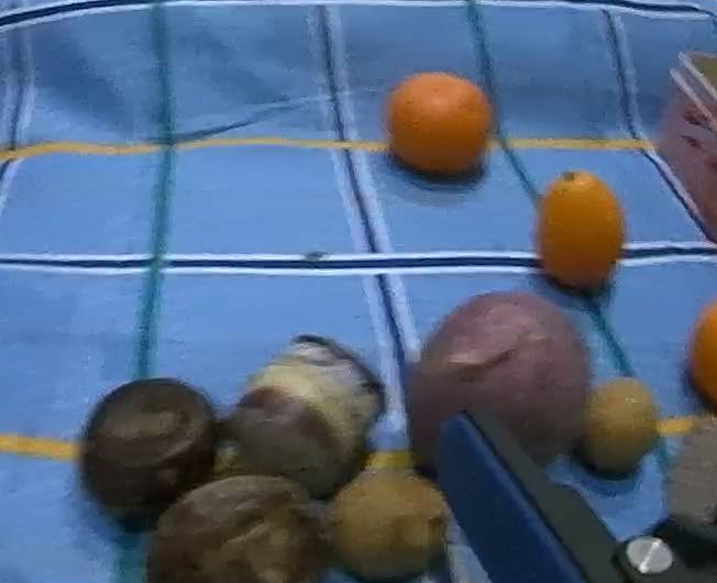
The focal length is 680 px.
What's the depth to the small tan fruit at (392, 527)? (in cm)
I'd say 14.6 cm.
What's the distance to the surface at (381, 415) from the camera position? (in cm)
It's roughly 17.4 cm from the lens.
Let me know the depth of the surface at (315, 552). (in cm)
Around 14.4 cm.
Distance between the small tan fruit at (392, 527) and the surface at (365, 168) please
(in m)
Close to 0.173 m.
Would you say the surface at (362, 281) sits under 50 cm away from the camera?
Yep
